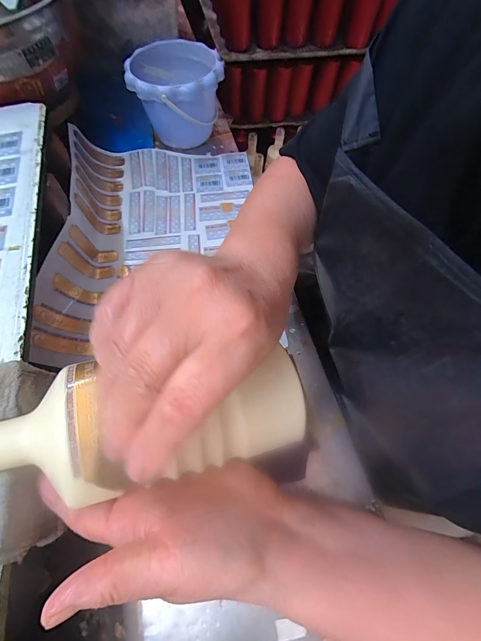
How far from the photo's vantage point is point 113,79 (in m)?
0.634

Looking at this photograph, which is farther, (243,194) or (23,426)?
(243,194)

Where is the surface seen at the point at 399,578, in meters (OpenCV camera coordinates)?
(0.098, 0.160, 0.177)

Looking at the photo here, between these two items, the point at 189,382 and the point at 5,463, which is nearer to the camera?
the point at 189,382

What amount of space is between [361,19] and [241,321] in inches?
50.41

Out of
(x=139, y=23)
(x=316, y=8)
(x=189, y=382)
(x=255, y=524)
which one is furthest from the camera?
(x=316, y=8)

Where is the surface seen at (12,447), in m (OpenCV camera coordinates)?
(-0.141, 0.079, 0.176)

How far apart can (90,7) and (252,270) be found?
2.340ft

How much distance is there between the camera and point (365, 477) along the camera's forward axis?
309mm

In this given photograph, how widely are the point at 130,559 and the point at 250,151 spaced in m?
1.207

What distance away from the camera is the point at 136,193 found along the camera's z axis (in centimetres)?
47.4

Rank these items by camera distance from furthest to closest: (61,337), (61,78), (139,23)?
1. (139,23)
2. (61,78)
3. (61,337)

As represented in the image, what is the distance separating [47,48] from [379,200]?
1.523 feet

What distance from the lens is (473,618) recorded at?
0.545ft

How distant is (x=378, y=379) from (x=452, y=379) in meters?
0.060

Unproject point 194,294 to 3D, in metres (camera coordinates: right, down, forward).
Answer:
(-0.019, -0.011, 0.117)

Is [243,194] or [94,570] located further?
[243,194]

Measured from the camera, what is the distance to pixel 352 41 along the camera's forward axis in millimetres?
942

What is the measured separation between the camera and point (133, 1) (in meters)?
0.533

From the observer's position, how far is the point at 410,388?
218mm

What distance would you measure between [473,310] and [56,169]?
447mm

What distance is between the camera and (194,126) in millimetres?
488

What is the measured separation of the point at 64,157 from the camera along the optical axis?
0.383 m
